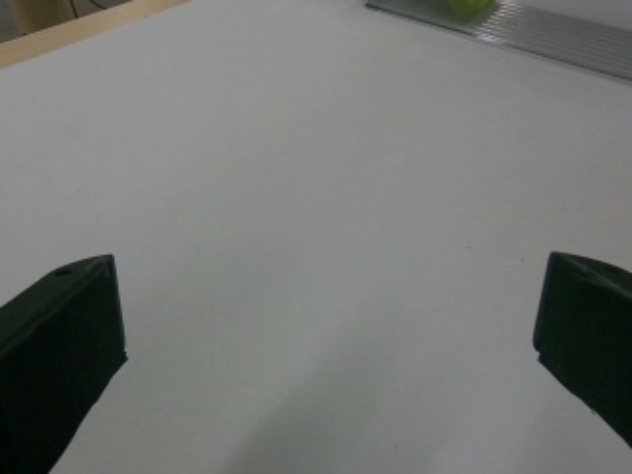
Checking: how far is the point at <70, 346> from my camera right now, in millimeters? about 71 mm
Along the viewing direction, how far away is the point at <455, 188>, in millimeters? about 239 mm
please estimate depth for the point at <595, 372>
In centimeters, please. about 8.1 cm
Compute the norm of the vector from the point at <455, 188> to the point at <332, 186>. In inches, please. about 2.7 in
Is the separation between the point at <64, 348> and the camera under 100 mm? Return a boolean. true
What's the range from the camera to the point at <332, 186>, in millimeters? about 234 mm
